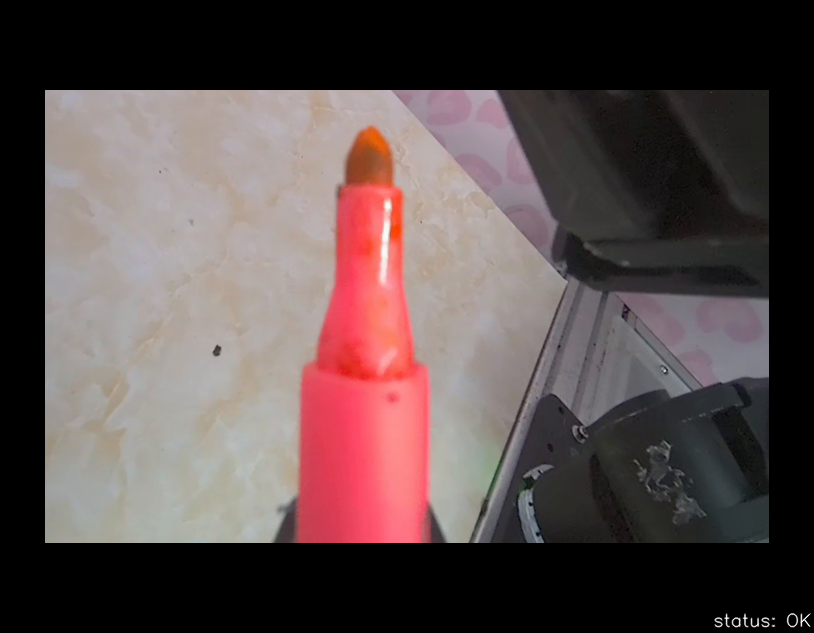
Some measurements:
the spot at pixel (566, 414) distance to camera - 0.488m
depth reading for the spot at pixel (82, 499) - 0.257m
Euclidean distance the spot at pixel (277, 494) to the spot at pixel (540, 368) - 0.272m
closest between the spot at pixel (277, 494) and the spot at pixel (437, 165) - the spot at pixel (277, 494)
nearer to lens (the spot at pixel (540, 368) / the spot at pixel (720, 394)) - the spot at pixel (720, 394)
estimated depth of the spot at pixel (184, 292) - 0.329m
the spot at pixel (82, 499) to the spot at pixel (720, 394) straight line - 0.317m
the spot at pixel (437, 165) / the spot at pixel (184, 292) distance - 0.322m
